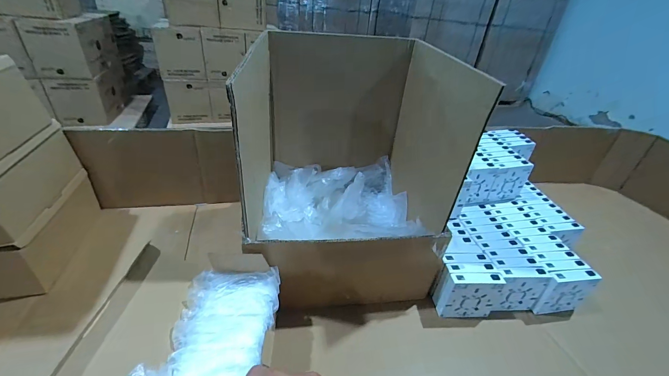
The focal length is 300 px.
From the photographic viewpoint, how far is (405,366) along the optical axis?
44.1 centimetres

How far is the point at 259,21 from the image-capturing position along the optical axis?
2344 millimetres

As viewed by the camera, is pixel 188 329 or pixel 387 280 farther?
pixel 387 280

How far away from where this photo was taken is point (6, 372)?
0.372 metres

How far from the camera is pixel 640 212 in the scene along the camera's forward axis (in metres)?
0.779

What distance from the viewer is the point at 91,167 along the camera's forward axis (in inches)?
23.68

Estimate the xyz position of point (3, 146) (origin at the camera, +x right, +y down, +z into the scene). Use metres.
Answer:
(-0.451, -0.057, 0.405)

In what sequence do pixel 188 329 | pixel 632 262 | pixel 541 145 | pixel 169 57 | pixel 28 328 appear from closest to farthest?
pixel 188 329 < pixel 28 328 < pixel 632 262 < pixel 541 145 < pixel 169 57

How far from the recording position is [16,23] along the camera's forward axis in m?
1.867

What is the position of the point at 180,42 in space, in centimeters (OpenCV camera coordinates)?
(-111.1, -105.1, 215.0)

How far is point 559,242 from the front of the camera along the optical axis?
550mm

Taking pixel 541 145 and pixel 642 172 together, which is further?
pixel 541 145

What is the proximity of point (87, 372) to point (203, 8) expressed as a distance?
265.3cm

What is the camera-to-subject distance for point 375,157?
69.5 cm

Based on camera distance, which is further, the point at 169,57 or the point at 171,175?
the point at 169,57

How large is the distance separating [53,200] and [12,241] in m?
0.108

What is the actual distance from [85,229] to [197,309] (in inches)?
15.03

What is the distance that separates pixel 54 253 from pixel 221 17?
2.358 meters

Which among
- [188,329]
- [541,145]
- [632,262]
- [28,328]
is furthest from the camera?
[541,145]

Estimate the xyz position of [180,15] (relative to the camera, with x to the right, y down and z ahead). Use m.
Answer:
(-1.180, -1.321, 2.282)

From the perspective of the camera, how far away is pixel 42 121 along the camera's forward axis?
0.482 metres

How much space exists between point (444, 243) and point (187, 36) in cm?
238.9

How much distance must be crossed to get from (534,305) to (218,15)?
266.8 cm
